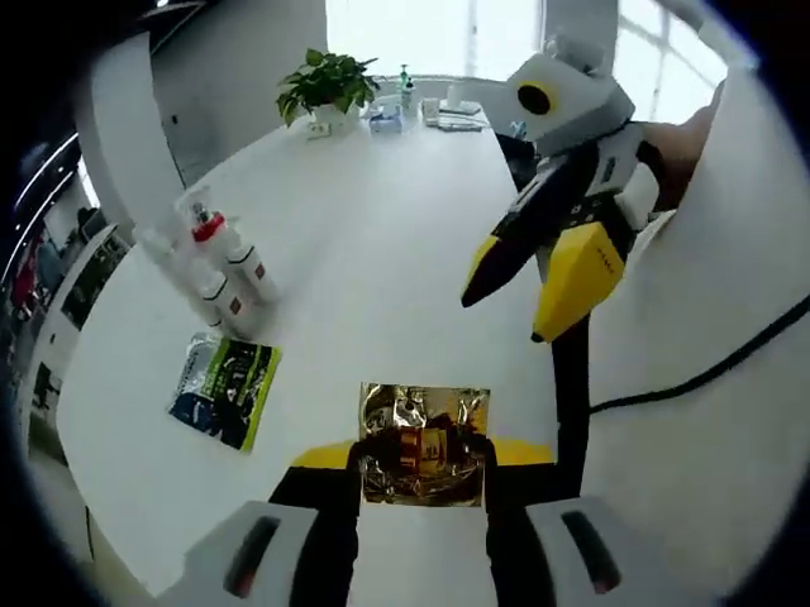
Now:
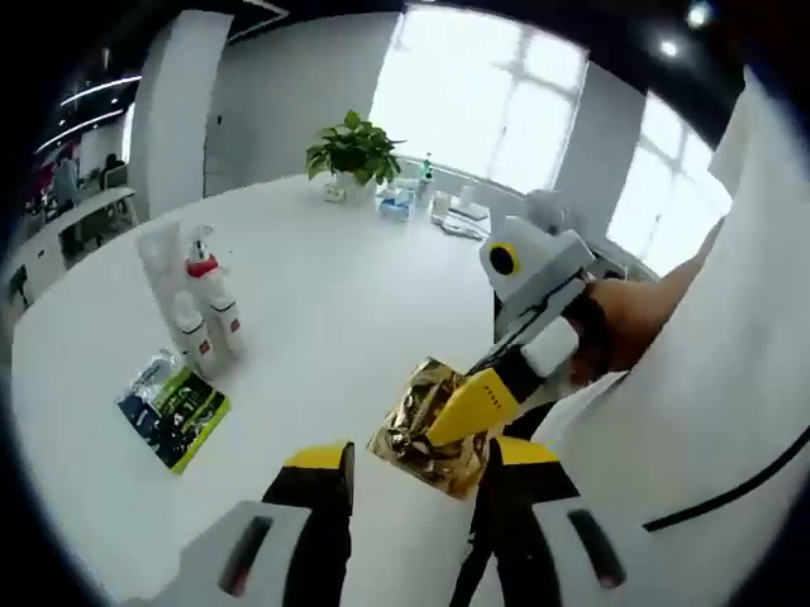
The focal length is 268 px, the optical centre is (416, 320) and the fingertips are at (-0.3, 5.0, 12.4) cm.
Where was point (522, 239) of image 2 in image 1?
[554, 77]
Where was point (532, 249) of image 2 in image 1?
[569, 88]
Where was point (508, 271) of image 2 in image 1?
[543, 110]
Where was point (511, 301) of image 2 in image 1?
[545, 142]
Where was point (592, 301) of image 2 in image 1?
[648, 143]
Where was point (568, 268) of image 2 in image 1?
[620, 112]
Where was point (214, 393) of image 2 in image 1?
[260, 350]
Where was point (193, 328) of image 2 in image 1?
[217, 290]
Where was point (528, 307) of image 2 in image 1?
[564, 149]
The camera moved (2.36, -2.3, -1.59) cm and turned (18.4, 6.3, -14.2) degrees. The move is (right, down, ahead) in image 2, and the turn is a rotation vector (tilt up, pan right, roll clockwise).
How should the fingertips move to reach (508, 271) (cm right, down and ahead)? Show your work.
In image 1: (543, 110)
Lens distortion: too large to triangulate
Estimated depth ≈ 18.5 cm
Right of the camera ≈ 6.6 cm
Down from the camera ≈ -3.6 cm
From the fingertips = (right, down, depth) - fingertips = (6.6, -3.6, 18.5) - (-0.3, 5.0, 12.4) = (6.9, -8.6, 6.1) cm
Is that point where the fingertips would close? no
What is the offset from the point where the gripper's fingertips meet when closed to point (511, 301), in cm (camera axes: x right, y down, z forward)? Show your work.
In image 1: (545, 142)
Lens distortion: too large to triangulate
Estimated depth ≈ 19.2 cm
Right of the camera ≈ 7.1 cm
Down from the camera ≈ -1.4 cm
From the fingertips = (right, down, depth) - fingertips = (7.1, -1.4, 19.2) - (-0.3, 5.0, 12.4) = (7.4, -6.4, 6.8) cm
Is that point where the fingertips would close? no
